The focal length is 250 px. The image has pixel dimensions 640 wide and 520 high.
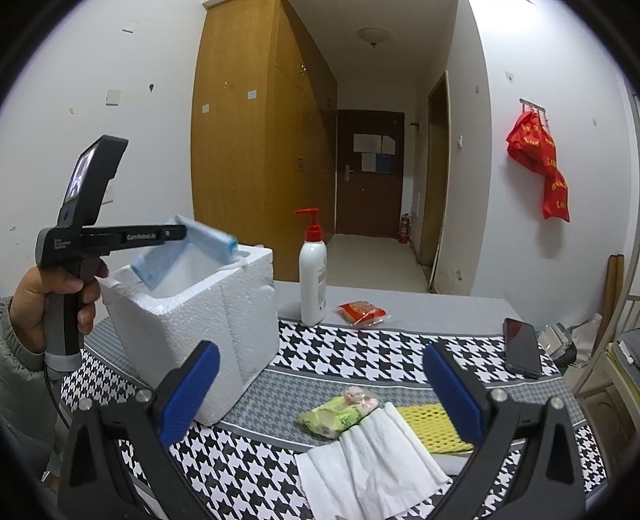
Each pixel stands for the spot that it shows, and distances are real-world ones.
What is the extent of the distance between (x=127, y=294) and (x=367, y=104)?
4010 mm

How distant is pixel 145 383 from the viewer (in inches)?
10.39

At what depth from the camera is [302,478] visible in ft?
0.58

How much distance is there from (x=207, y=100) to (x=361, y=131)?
2690mm

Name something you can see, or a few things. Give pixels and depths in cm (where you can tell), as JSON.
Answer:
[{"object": "round ceiling lamp", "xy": [374, 36]}, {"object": "red fire extinguisher", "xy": [404, 228], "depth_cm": 354.2}, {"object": "dark brown door", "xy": [369, 171], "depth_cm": 351.1}, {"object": "tall yellow-wood wardrobe", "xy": [256, 132], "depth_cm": 126.0}]

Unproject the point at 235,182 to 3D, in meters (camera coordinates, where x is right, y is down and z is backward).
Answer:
(-0.535, -0.569, -1.411)

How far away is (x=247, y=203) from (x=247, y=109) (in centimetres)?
61.0

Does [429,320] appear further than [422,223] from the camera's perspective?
No

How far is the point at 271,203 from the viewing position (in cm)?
150.6

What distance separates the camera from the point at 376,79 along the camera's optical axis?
9.248ft

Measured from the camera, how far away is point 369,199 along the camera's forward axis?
367.9cm

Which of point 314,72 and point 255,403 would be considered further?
point 314,72

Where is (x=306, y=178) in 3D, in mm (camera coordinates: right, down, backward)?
(-131, -877, -2178)

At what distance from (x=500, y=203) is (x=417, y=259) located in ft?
6.42

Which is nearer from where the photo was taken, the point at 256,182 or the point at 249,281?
the point at 249,281

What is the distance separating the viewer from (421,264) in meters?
2.79

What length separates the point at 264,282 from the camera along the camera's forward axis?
0.30 metres

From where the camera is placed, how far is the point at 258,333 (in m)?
0.30
